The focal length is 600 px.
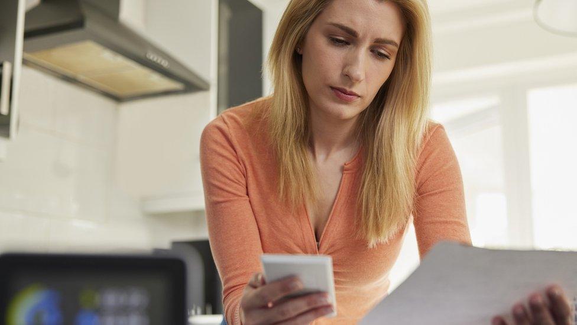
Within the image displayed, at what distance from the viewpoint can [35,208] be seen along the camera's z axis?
2434mm

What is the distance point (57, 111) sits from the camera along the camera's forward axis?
260 cm

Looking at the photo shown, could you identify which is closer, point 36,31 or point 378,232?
point 378,232

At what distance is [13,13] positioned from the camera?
196 centimetres

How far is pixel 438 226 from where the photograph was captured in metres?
1.06

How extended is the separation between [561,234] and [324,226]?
2433 millimetres

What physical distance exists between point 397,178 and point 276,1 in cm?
238

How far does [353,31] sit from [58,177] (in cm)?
189

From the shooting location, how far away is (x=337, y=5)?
3.66 ft

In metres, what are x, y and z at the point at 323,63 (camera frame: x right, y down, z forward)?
(0.06, -0.18, 1.11)

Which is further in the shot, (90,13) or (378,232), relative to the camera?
(90,13)

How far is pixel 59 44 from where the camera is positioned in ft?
7.36

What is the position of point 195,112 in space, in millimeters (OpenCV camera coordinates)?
(-438, -233, 2842)

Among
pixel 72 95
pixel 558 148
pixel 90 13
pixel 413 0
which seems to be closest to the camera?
pixel 413 0

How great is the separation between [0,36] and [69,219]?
92cm

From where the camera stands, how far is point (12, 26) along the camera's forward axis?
1.95 meters

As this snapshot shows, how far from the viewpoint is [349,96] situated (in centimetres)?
110

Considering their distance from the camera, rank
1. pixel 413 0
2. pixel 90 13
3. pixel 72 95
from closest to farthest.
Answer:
pixel 413 0 → pixel 90 13 → pixel 72 95

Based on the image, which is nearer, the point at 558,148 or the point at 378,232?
the point at 378,232

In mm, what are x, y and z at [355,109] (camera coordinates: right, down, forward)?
(123, -98, 1116)

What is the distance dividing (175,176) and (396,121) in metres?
1.84

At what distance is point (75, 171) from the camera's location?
2.69m

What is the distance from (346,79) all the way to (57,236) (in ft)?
6.04
